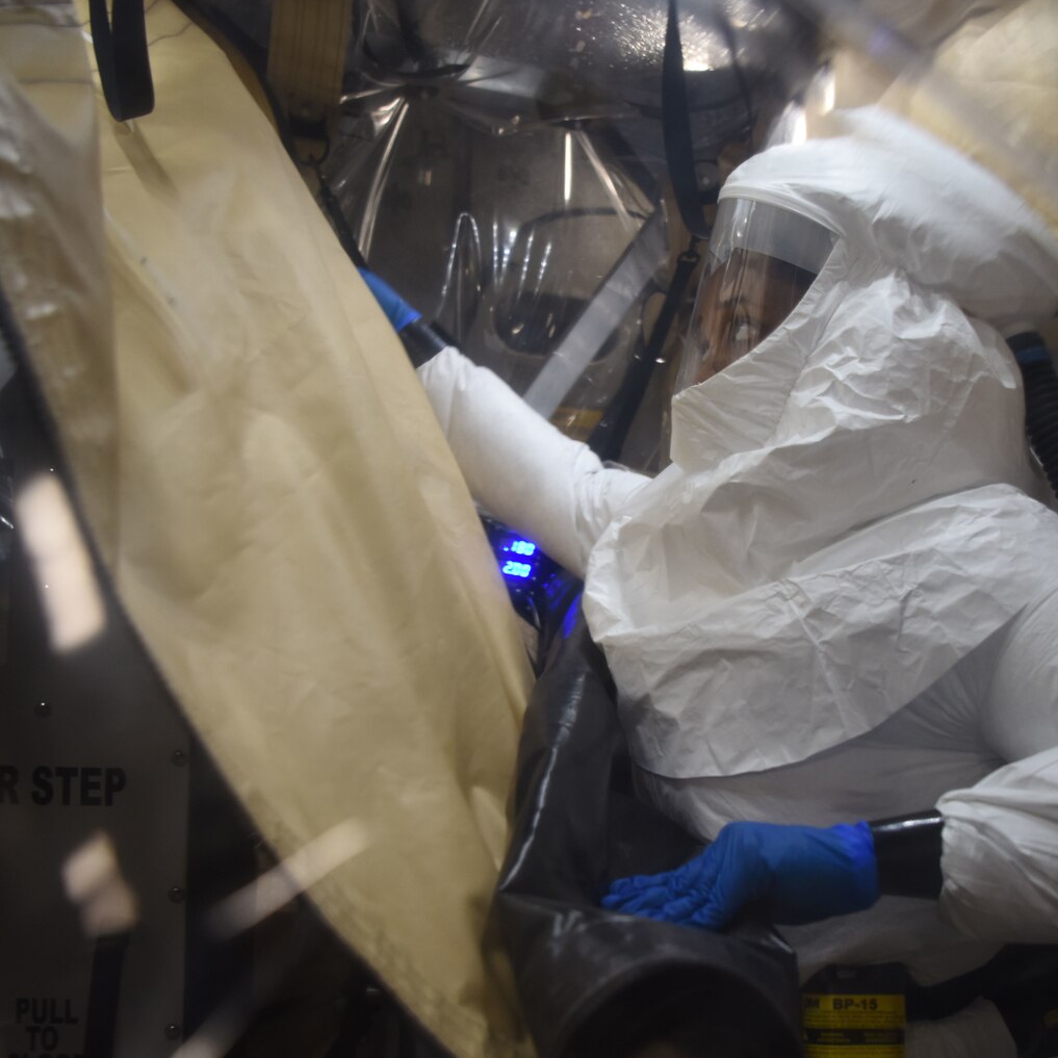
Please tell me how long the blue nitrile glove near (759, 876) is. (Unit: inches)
roughly 8.4 inches
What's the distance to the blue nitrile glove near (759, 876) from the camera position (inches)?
roughly 39.7 inches
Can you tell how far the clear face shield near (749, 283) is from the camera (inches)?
roughly 52.9 inches
